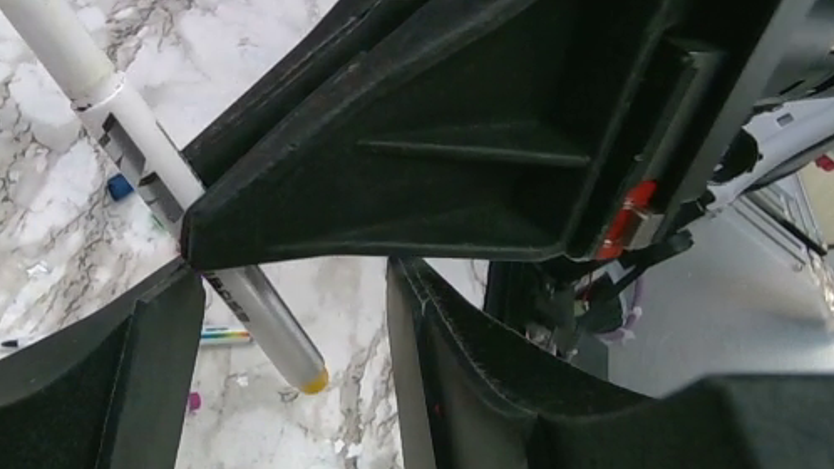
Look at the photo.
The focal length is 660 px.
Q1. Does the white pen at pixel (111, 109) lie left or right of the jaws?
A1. left

